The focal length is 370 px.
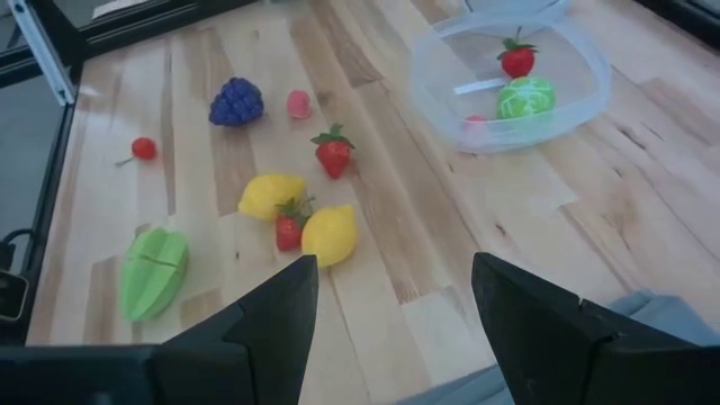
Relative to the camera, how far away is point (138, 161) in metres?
0.427

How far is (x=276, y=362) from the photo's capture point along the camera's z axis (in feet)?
0.230

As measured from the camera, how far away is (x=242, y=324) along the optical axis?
6.4 centimetres

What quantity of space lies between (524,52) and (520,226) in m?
0.187

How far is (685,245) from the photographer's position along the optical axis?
0.275 metres

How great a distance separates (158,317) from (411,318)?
216 millimetres

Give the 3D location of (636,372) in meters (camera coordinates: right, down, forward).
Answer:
(0.038, 0.023, 0.050)

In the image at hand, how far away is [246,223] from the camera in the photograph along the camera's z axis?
352mm

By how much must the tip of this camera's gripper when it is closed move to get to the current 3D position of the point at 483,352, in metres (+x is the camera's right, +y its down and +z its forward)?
(0.075, 0.086, 0.148)

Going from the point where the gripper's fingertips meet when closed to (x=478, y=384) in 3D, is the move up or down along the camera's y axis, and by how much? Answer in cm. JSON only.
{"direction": "down", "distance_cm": 10.0}

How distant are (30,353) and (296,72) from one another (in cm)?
47.6

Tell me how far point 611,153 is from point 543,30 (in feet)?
0.501

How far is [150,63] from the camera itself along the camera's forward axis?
54.3 cm

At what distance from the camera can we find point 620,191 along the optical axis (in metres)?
0.308

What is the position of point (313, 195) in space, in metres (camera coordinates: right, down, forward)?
(-0.047, -0.010, 0.358)

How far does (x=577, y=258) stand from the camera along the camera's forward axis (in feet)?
0.928

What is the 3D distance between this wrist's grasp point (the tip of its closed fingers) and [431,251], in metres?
0.204

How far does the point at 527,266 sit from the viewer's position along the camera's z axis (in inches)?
11.26

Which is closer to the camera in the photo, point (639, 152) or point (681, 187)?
point (681, 187)

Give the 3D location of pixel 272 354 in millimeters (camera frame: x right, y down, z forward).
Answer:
(-16, 28, 68)

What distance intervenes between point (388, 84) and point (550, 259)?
26.1cm

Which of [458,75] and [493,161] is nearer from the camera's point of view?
[493,161]

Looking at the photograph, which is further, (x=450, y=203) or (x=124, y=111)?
(x=124, y=111)

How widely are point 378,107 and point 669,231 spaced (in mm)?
287

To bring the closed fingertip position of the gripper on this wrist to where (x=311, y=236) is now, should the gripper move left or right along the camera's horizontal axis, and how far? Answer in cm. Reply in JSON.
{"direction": "left", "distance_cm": 5.0}

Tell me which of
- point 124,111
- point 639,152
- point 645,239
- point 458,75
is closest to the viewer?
point 645,239

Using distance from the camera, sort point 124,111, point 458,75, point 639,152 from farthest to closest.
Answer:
point 124,111
point 458,75
point 639,152
